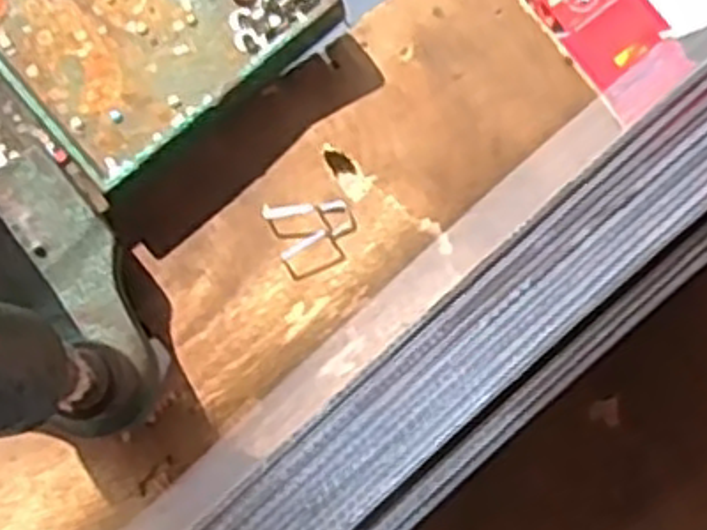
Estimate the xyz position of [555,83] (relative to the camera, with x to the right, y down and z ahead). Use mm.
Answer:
(94, -84, 476)

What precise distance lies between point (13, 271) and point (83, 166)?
53 millimetres

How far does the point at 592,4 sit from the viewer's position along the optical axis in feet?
3.648

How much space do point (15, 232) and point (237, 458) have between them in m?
0.132

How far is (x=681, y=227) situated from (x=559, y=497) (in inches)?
6.24

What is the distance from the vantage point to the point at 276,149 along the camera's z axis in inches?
18.47

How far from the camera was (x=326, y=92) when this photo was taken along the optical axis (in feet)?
1.546

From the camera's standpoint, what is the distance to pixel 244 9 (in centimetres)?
45.7

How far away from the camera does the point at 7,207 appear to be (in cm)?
43.2

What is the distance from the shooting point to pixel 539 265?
34.7cm

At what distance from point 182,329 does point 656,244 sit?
0.212 m

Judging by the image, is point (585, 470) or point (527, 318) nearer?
point (527, 318)

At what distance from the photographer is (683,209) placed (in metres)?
0.347

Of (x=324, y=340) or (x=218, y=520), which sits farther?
(x=324, y=340)

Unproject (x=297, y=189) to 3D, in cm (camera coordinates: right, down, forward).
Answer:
(-2.4, -3.4, 46.4)

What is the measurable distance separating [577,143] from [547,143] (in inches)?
0.54

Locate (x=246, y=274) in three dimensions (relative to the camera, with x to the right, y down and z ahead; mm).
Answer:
(-47, 4, 462)

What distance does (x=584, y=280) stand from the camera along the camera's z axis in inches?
13.56

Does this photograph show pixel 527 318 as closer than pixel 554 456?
Yes

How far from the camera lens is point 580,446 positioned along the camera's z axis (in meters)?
0.457

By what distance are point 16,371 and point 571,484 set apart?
0.852 feet
